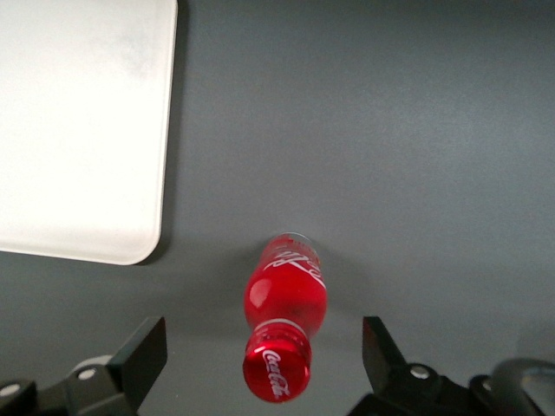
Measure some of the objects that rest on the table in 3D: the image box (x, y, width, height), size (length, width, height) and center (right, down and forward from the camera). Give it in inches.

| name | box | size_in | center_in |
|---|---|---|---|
| red coca-cola bottle | [243, 233, 84, 169] | [1.8, 1.5, 7.3] | [0.2, 1.9, 8.7] |

